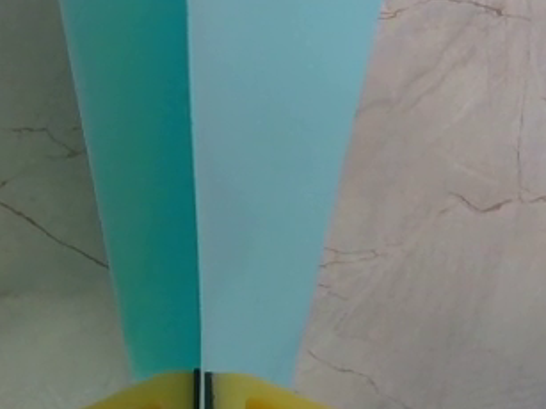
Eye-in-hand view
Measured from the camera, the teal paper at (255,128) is 13.1 centimeters away.
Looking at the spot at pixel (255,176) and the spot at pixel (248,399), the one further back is the spot at pixel (255,176).
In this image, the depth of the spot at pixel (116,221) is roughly 11.7 centimeters.
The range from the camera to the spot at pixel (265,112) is 13.1 centimeters.
